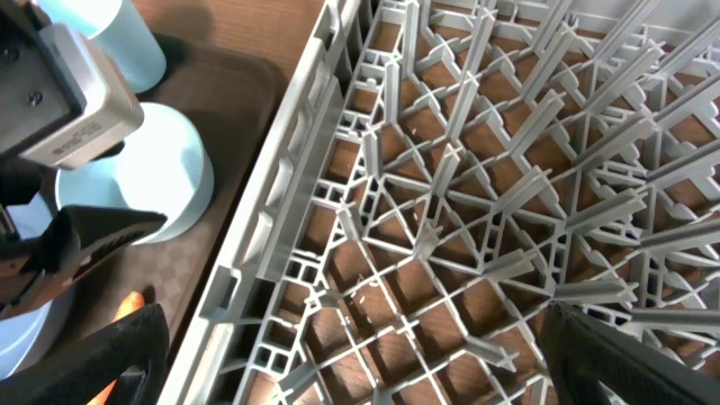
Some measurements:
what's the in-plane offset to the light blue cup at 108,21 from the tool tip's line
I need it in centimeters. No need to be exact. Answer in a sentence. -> Go 19 cm to the left and 8 cm up.
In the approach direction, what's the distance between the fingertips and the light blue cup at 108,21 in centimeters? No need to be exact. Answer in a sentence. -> The light blue cup at 108,21 is 24 cm ahead.
